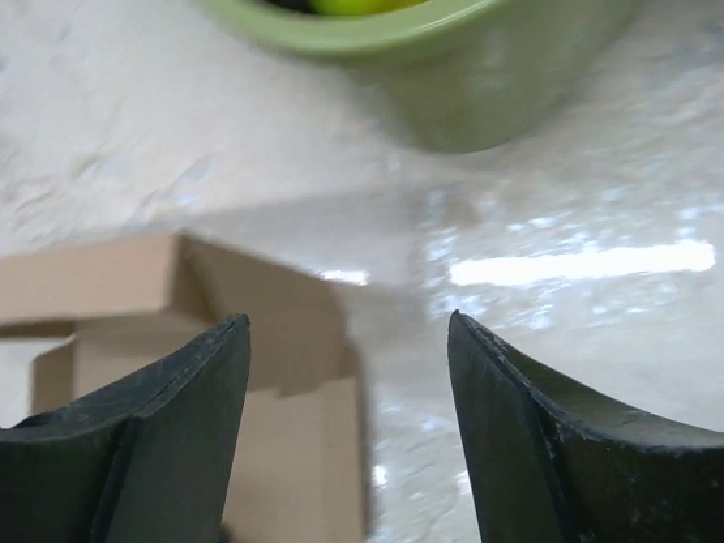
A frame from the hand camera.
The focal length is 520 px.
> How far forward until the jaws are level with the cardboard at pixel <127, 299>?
~2.2 centimetres
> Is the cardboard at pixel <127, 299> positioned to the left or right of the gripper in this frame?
left
